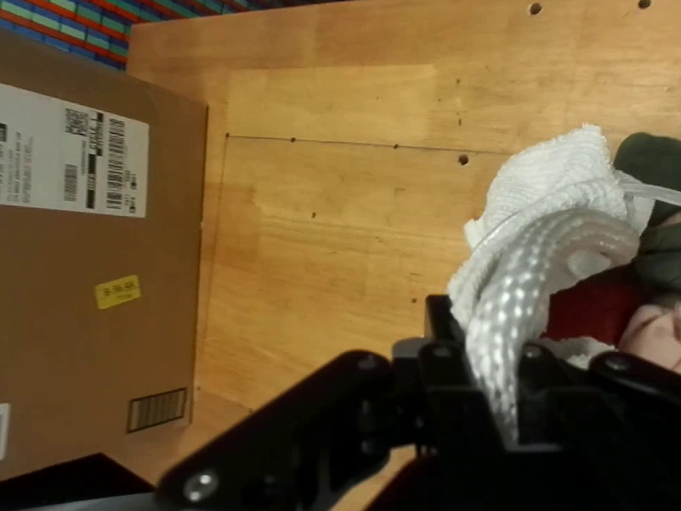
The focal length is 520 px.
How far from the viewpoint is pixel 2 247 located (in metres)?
0.463

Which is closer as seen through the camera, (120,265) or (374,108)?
(374,108)

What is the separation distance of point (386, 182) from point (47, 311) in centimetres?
34.0

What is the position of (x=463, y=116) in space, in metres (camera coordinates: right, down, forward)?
(0.108, -0.122, 0.453)

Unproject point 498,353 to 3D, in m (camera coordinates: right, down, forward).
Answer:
(0.039, 0.024, 0.125)

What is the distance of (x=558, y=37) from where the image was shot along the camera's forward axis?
408mm

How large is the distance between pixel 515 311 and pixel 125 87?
0.532 meters

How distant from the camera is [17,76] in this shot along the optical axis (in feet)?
1.528

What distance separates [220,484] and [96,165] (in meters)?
0.512

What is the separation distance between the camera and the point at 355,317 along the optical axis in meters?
0.512

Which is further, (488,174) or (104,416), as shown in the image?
(104,416)

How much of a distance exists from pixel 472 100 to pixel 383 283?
0.603ft

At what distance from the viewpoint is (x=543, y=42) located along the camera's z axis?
1.361ft

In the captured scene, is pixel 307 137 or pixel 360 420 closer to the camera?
pixel 360 420

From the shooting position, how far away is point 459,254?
45.1cm

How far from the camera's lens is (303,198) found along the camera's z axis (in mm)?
555

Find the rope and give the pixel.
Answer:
(516, 298)

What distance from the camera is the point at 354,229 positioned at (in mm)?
516
